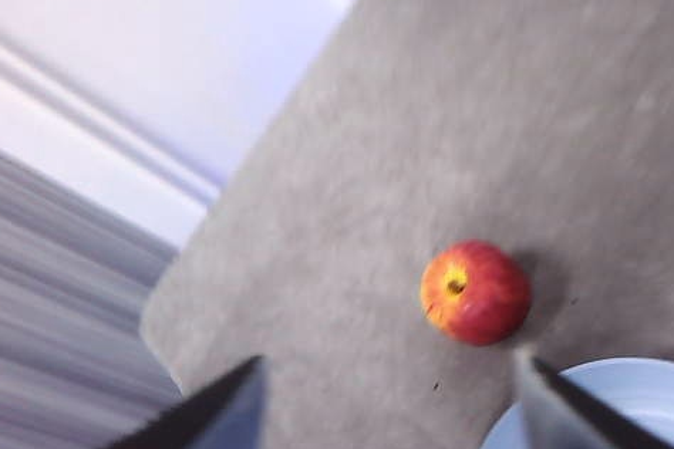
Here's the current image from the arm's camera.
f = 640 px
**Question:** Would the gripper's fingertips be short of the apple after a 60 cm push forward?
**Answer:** No

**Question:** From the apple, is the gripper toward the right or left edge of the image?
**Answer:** Left

